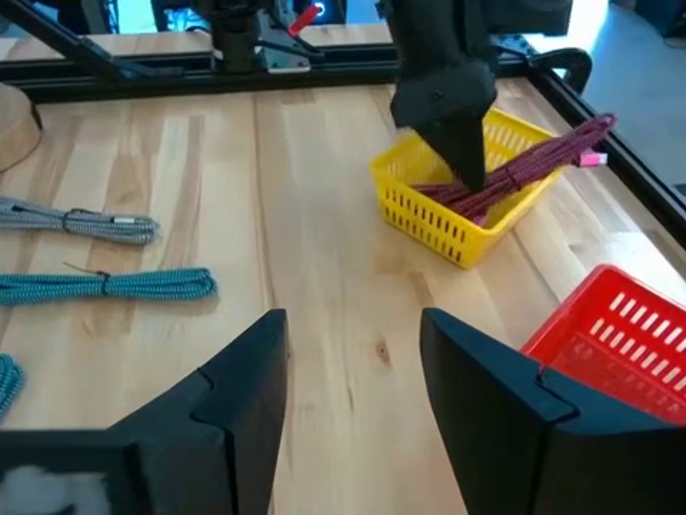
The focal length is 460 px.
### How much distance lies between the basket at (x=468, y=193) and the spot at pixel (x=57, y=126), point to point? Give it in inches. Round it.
~17 inches

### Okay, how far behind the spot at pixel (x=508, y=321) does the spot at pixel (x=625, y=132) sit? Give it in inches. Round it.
~69 inches

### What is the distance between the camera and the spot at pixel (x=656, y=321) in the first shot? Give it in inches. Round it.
~12 inches

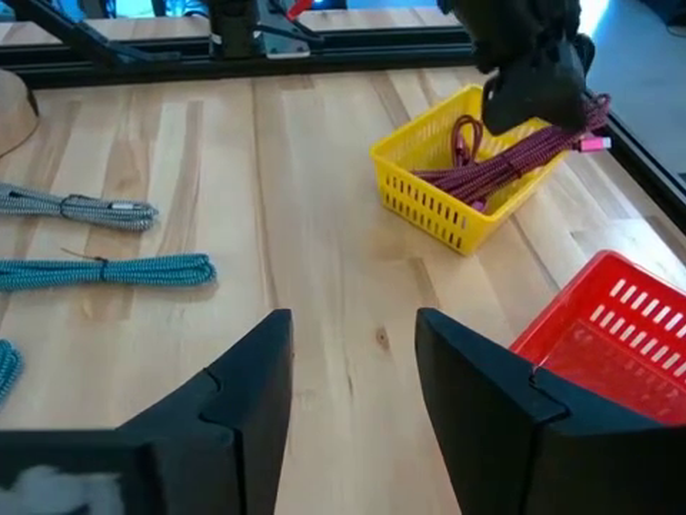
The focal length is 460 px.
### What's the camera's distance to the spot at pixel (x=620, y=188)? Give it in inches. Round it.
~17 inches

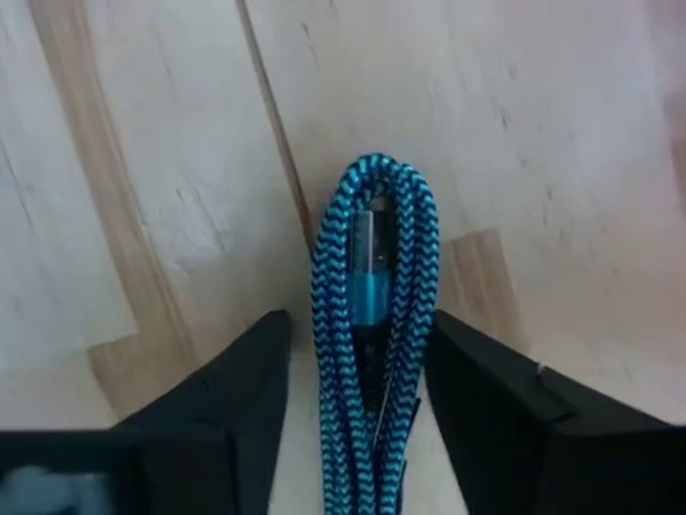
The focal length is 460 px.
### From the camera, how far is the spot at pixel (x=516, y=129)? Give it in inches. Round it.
~4 inches

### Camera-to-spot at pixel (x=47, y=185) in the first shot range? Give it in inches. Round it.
~16 inches

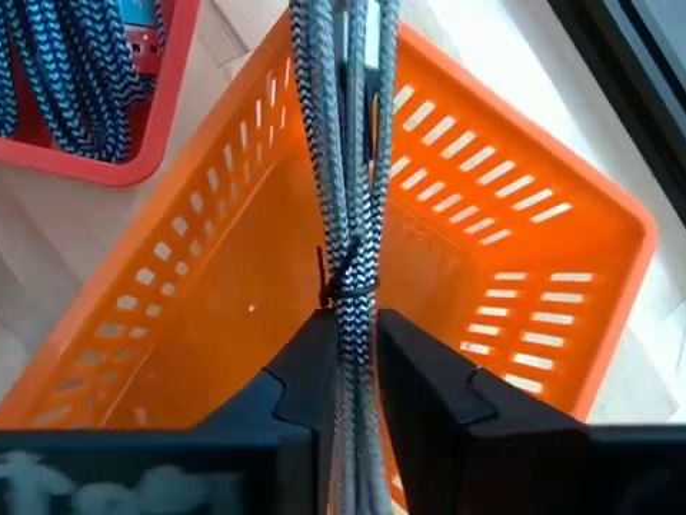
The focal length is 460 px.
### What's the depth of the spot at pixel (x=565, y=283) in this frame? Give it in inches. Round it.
~5 inches

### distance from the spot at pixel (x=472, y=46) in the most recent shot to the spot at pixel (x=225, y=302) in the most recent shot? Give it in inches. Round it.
~5 inches

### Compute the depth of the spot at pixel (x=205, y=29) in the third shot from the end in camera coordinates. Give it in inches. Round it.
~24 inches

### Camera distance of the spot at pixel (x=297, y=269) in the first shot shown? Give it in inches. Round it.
~14 inches

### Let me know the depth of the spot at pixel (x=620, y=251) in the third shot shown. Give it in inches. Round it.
~4 inches

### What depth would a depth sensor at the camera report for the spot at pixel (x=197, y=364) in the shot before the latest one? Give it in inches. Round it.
~4 inches

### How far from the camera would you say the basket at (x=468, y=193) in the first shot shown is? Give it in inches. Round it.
~15 inches

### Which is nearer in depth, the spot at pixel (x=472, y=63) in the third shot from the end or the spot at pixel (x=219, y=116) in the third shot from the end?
the spot at pixel (x=219, y=116) in the third shot from the end

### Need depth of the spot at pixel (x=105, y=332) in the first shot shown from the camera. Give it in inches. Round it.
~12 inches

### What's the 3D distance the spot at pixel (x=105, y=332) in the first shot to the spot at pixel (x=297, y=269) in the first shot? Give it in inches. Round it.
~6 inches

